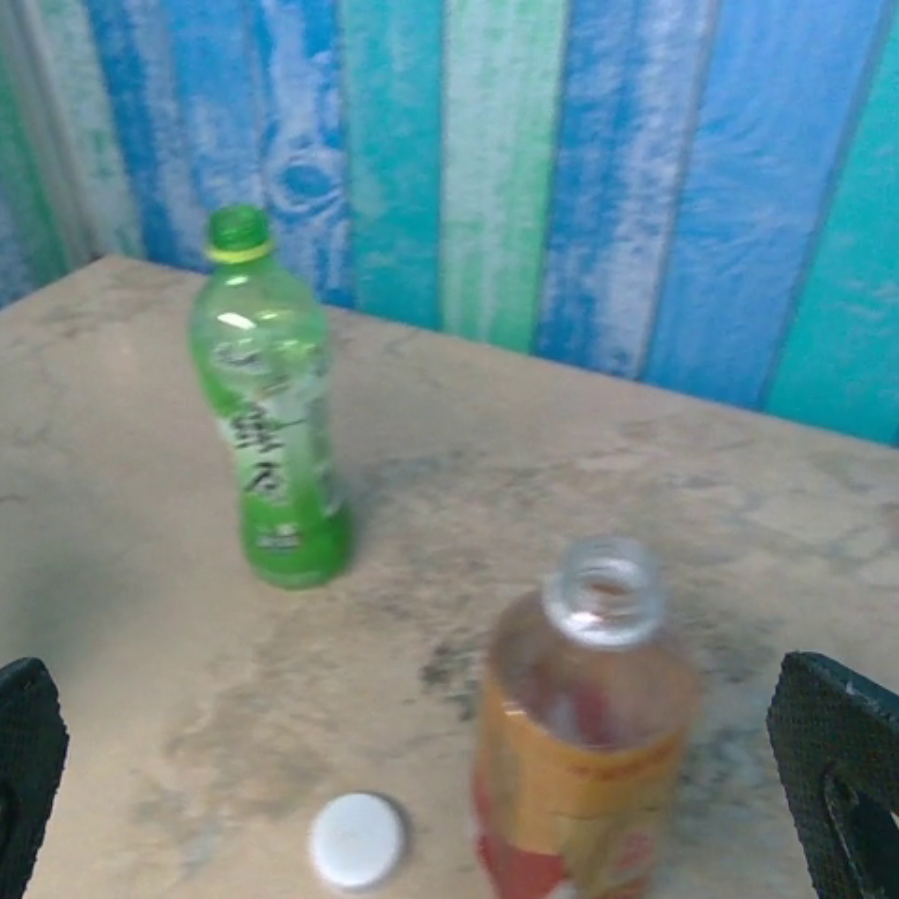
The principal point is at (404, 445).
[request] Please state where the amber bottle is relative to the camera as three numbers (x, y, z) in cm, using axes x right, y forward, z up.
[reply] (5.2, 21.1, -8.8)
